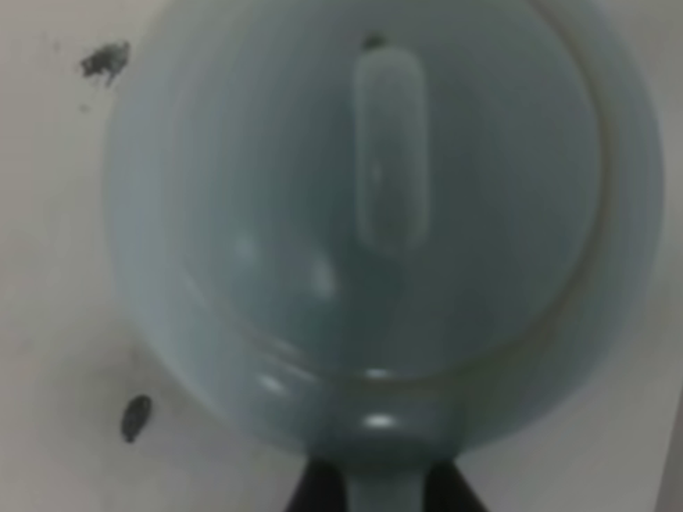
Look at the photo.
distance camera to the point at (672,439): 31.9 cm.
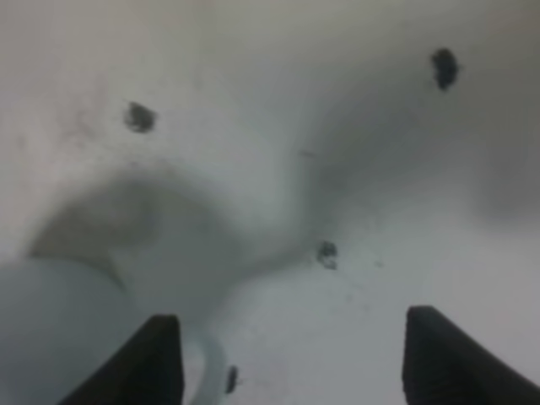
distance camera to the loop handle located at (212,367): 19.4 cm.
